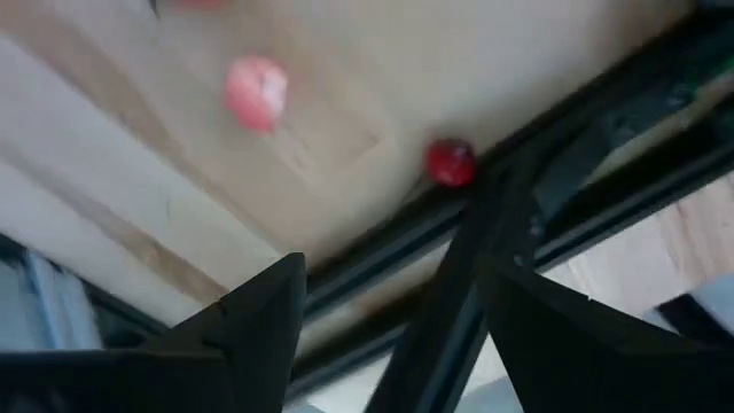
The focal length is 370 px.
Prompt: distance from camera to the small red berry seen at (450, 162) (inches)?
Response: 6.5

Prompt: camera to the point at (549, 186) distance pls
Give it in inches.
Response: 5.8

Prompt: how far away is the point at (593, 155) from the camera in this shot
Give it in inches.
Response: 6.0

